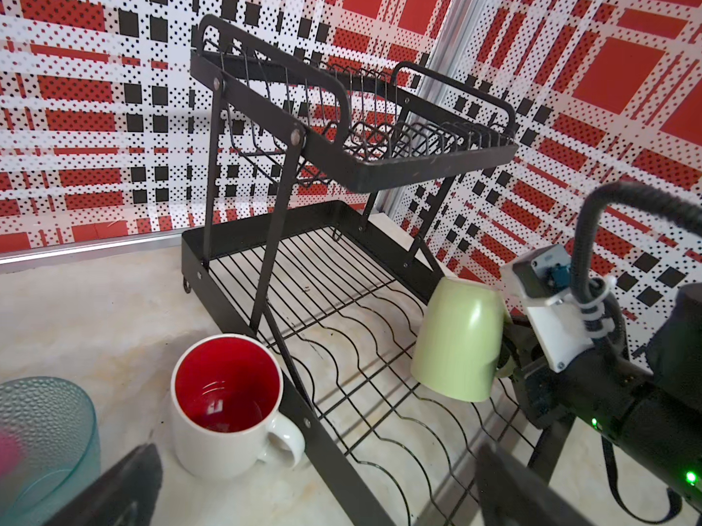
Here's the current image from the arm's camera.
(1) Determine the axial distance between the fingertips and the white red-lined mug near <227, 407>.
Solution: About 16.1 centimetres.
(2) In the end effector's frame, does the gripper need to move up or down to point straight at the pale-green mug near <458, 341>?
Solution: Down.
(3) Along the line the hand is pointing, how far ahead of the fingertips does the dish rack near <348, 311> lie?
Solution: About 32.6 centimetres.
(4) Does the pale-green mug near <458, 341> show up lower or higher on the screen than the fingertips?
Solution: Higher.
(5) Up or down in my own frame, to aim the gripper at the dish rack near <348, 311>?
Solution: Down.
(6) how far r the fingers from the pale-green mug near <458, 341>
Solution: About 26.2 centimetres.
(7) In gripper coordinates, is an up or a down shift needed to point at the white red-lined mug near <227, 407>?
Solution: Down.
